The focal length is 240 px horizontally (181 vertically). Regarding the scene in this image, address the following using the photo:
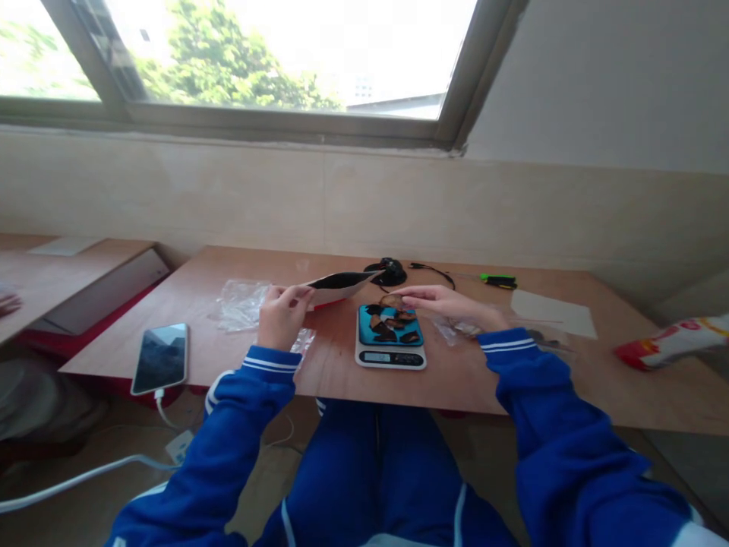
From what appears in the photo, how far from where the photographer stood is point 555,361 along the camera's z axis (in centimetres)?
29.2

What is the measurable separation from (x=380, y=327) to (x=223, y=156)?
0.634 metres

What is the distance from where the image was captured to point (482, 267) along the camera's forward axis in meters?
0.788

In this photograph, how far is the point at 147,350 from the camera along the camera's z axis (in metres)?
0.422

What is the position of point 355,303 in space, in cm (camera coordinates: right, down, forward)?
(-2.4, 10.0, 60.1)

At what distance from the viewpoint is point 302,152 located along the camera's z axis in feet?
1.781

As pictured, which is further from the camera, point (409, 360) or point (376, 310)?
point (376, 310)

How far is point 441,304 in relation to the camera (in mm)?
355

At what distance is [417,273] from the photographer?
735 millimetres

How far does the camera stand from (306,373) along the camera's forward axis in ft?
1.418

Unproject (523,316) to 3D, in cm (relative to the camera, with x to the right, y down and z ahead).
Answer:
(37.6, 13.9, 60.9)

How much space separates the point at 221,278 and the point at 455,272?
2.195 feet

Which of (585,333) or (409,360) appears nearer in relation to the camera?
(409,360)

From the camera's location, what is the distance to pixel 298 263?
71.9cm

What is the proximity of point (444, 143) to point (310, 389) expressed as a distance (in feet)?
2.291

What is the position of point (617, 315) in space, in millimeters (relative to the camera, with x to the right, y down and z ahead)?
(612, 138, 638)

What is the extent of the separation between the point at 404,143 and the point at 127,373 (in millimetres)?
797

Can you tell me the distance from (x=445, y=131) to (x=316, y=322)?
0.602m

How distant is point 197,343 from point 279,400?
29.1cm

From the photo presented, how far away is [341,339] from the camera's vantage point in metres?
0.500
